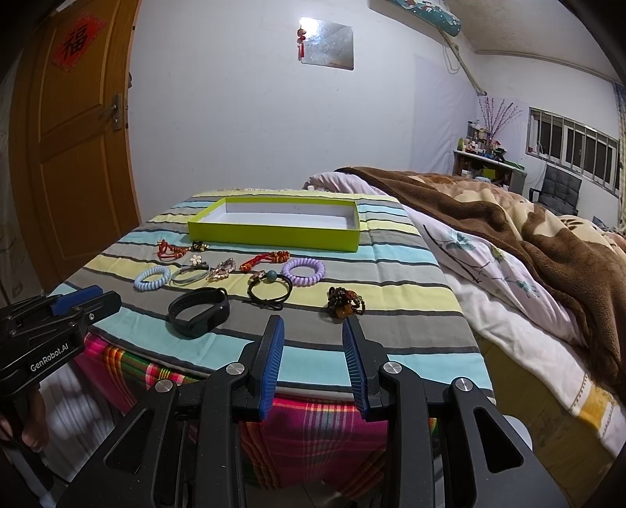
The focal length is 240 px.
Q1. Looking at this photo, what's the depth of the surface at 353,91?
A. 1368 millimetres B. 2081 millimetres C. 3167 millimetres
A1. A

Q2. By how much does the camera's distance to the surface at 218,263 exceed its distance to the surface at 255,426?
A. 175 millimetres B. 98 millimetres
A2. A

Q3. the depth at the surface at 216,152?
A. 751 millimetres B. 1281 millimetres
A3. B

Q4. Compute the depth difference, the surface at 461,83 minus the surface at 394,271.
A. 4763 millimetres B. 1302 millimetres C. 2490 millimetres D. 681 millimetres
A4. B

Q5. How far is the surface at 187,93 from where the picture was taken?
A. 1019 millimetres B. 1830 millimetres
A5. A

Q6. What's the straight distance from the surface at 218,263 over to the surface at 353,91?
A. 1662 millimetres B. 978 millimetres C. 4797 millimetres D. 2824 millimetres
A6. A

